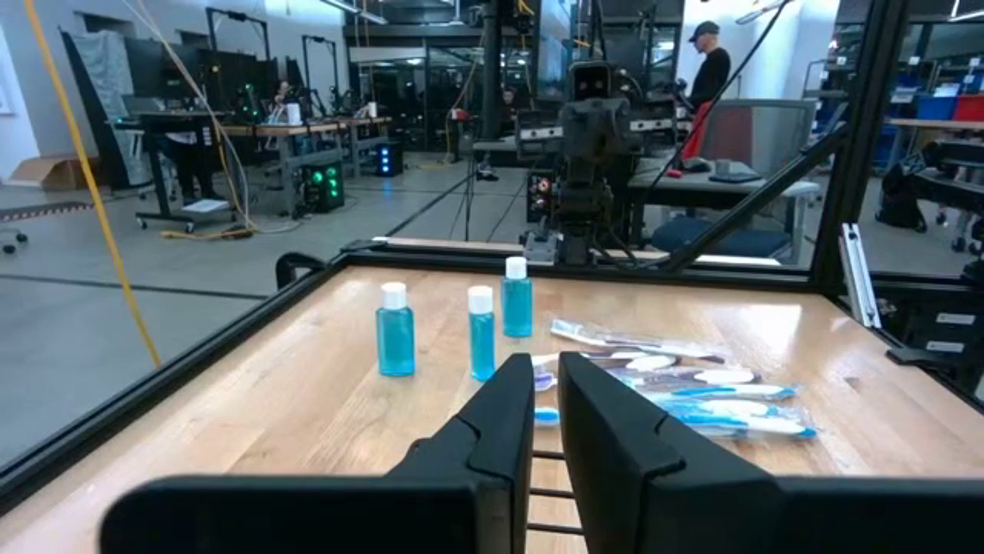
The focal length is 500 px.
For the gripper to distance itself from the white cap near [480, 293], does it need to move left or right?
right
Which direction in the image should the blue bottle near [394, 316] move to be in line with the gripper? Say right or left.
right
